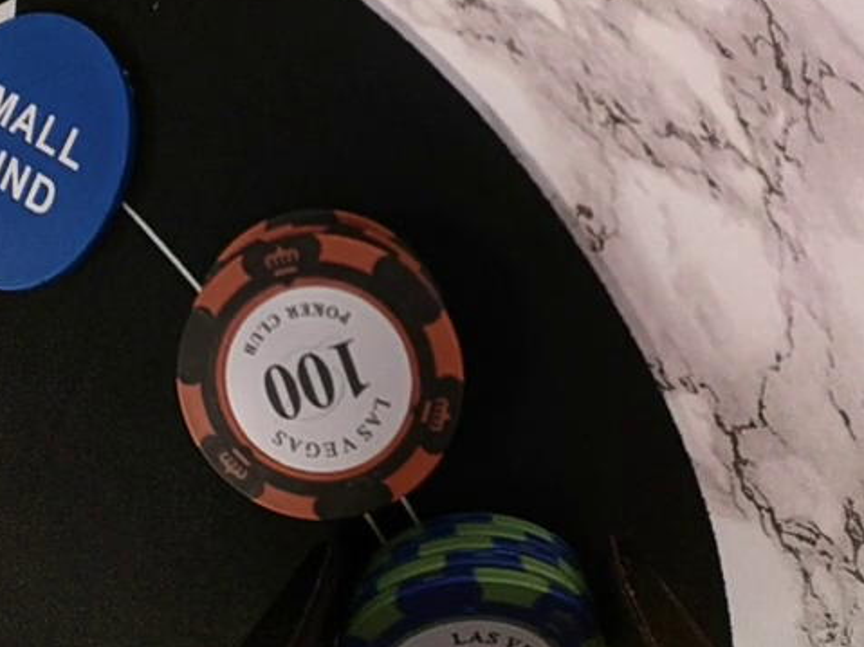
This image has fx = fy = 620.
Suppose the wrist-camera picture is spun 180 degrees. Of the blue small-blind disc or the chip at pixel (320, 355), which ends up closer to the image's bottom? the blue small-blind disc
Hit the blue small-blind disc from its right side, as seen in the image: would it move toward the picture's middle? no
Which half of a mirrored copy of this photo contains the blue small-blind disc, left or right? right
